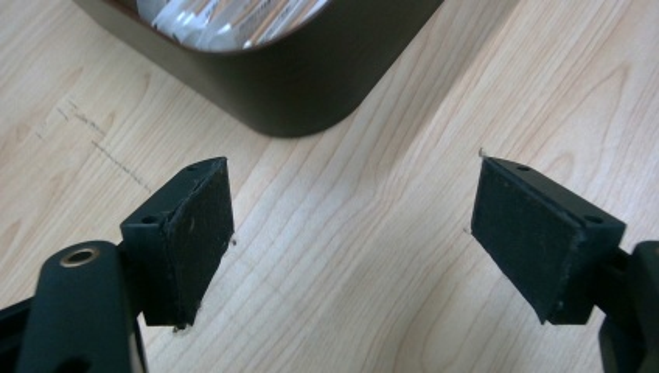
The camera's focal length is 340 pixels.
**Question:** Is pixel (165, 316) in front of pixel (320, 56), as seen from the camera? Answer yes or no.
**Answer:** Yes.

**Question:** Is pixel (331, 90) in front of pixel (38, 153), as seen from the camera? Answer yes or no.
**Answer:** Yes.

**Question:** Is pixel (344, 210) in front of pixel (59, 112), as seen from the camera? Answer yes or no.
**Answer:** Yes.

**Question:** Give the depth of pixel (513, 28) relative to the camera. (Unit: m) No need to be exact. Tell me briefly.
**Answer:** About 0.16 m from the camera.

